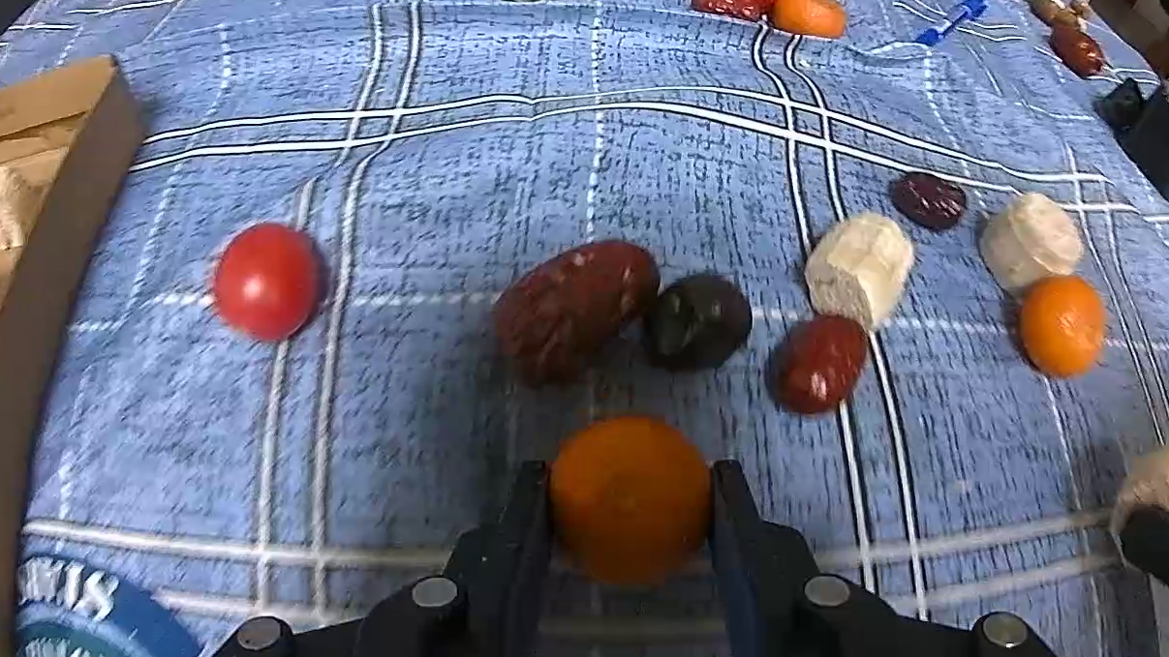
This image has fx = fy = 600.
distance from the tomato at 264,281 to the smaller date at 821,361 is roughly 141 mm
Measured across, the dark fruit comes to 27 mm.
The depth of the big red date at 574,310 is 136 mm.
